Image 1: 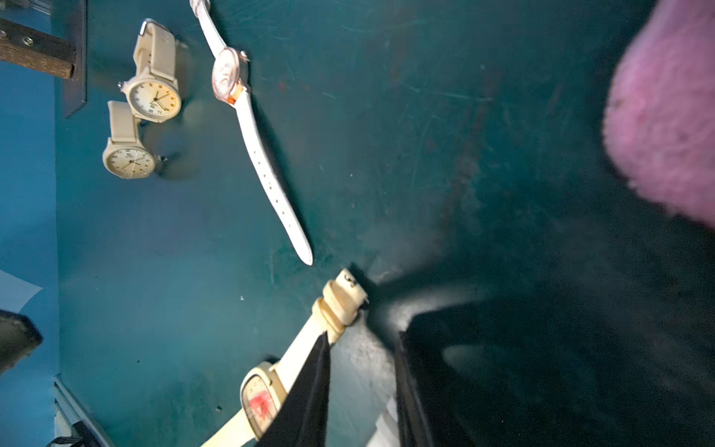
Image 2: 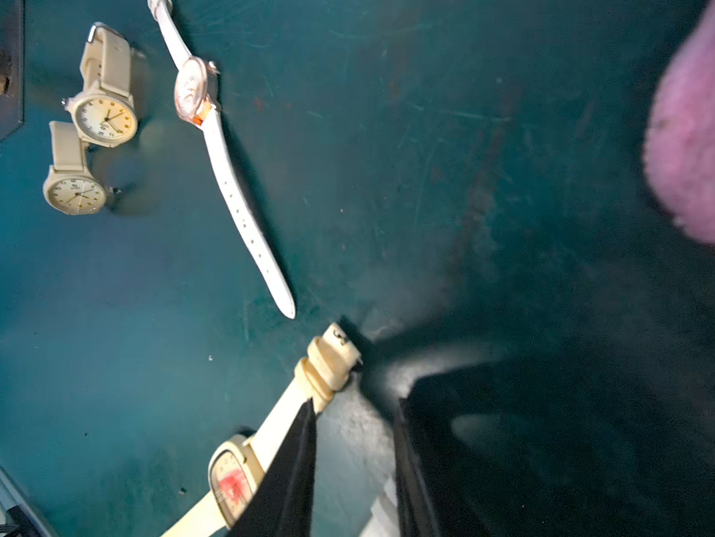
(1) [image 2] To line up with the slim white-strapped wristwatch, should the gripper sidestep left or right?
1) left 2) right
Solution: 1) left
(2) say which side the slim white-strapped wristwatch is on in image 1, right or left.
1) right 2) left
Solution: 2) left
